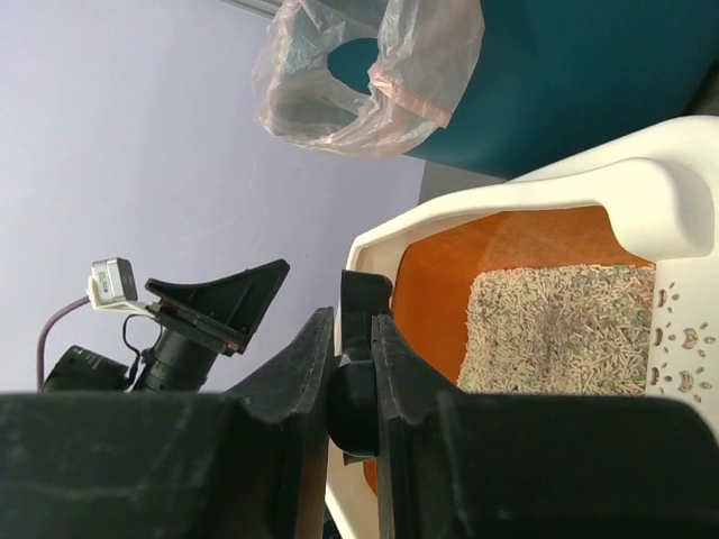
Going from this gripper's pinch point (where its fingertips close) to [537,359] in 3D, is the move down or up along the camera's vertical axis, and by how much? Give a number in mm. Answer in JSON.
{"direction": "down", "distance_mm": 60}

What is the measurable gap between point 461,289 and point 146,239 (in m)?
0.541

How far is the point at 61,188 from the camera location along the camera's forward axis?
70.3 centimetres

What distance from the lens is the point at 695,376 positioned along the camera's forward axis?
155 mm

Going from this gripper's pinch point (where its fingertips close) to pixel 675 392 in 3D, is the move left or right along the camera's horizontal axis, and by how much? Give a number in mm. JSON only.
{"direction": "right", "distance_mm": 120}

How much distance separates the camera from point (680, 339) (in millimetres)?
165

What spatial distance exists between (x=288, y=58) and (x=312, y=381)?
0.191 metres

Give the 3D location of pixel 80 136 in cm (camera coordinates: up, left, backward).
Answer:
(21.7, 46.0, -71.3)

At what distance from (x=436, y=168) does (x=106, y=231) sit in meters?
0.559

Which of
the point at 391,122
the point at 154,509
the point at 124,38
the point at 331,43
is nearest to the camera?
the point at 154,509

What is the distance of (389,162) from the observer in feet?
2.852

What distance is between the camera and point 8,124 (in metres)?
0.685

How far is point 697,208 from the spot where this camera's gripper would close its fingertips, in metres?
0.130

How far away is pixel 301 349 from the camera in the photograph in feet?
0.343

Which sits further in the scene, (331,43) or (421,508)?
(331,43)

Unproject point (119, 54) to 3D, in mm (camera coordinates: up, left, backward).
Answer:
(362, 408, -734)

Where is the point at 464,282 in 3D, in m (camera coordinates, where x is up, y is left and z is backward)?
(-0.015, -0.114, -0.486)

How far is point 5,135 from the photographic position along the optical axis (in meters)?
0.683

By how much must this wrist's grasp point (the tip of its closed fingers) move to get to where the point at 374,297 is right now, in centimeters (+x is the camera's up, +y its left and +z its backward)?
(0.8, -0.8, -1.4)

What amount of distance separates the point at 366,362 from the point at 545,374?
0.300 metres

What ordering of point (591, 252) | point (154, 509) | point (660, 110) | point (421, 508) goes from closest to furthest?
point (154, 509), point (421, 508), point (660, 110), point (591, 252)

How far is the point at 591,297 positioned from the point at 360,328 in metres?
0.263

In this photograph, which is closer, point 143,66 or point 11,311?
point 11,311

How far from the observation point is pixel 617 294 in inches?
12.37

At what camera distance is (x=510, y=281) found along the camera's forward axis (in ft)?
1.391

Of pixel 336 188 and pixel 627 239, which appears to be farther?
pixel 336 188

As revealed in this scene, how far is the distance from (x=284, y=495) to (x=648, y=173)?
0.179 m
